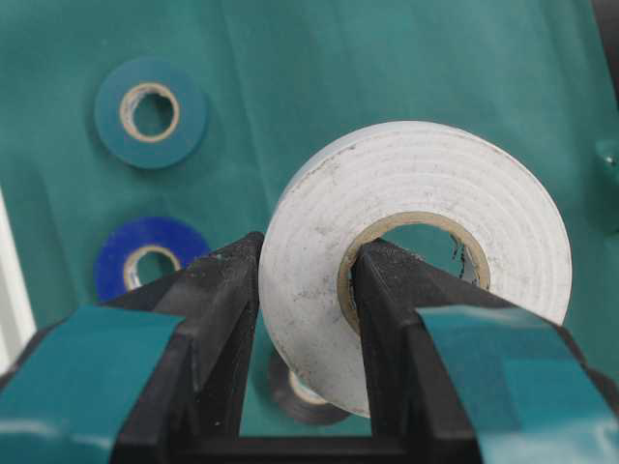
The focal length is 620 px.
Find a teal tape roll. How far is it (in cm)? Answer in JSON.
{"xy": [142, 76], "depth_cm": 40.2}
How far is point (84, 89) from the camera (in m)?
0.42
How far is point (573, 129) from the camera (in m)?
0.42
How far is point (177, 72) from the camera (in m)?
0.40
